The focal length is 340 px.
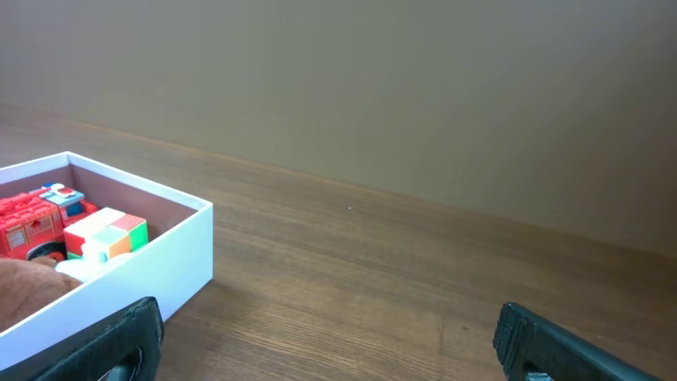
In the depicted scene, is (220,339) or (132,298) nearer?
(132,298)

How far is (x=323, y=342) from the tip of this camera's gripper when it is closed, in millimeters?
241

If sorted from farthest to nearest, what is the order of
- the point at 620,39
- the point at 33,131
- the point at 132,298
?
the point at 33,131 > the point at 620,39 > the point at 132,298

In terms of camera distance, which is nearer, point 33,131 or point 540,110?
point 540,110

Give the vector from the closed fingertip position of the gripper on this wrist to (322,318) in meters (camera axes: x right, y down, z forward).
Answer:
(-0.013, 0.092, 0.242)

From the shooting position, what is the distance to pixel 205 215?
312 mm

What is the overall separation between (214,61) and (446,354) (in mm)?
563

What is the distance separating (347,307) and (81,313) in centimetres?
22.8

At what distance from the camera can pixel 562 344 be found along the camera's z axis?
7.0 centimetres

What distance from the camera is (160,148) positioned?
63.9 centimetres

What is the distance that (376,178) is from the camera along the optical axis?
2.059 ft

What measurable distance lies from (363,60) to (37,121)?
63.2 cm

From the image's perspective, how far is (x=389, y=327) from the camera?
1.122 feet

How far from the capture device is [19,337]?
0.592 feet

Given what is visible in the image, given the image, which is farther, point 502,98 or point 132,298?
point 502,98

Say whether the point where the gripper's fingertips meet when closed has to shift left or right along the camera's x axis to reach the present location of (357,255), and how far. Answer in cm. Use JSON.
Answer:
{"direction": "right", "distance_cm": 2.8}

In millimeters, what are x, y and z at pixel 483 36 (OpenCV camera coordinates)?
(221, -227, 506)

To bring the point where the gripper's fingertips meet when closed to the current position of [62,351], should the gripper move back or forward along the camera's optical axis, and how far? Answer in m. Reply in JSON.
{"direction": "back", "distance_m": 0.032}

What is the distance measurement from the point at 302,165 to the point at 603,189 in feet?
1.690

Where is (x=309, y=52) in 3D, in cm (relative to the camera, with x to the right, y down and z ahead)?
(-4.2, -22.4, 56.1)

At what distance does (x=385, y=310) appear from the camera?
1.184ft

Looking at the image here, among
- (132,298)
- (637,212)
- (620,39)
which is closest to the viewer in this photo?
(132,298)

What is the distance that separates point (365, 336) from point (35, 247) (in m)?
0.310

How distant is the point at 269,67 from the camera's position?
1.909ft

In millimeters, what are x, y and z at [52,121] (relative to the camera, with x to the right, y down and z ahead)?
(-556, -134, 668)

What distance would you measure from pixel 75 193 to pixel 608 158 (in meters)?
0.724

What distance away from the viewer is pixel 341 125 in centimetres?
60.0
